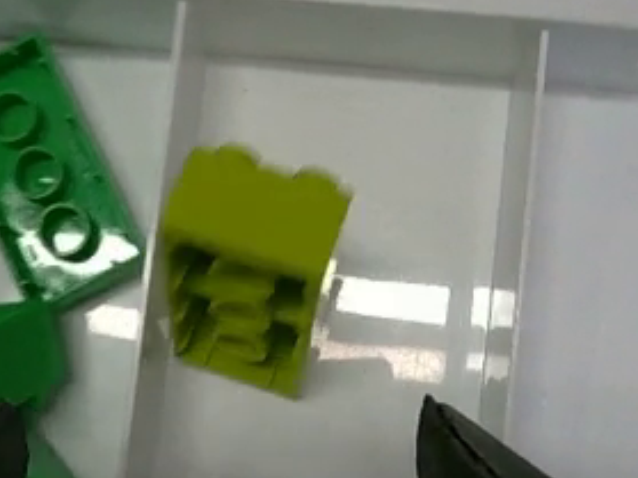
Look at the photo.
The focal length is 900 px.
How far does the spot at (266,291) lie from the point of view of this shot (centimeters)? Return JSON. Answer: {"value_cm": 17.8}
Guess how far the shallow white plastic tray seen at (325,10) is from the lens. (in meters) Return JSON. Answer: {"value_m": 0.206}
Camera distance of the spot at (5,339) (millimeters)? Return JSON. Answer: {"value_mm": 190}
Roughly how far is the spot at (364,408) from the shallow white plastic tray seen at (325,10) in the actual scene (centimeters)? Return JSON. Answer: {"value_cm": 9.4}
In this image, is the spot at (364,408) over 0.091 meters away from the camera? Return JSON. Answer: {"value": true}
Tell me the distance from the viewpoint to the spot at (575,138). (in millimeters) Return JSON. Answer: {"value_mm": 229}
